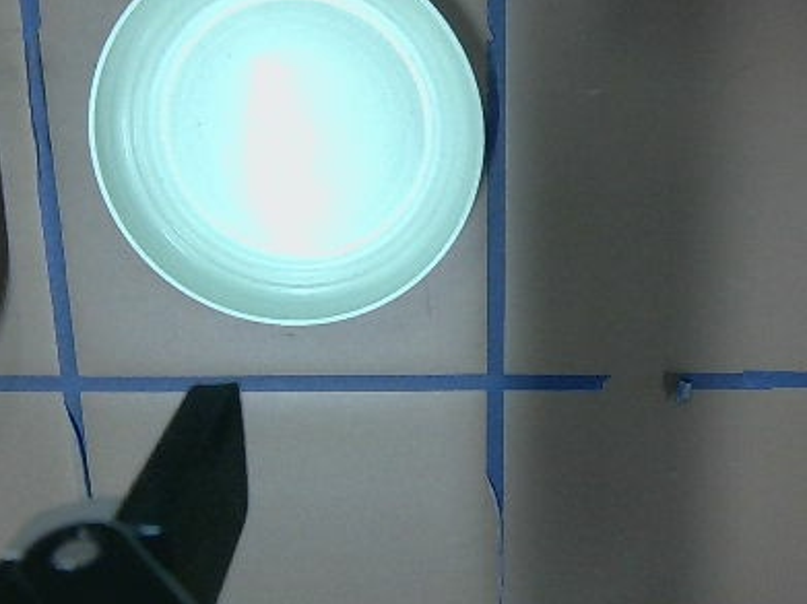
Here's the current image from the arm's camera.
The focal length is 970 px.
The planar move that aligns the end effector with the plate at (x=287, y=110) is 11cm left and 0cm up.
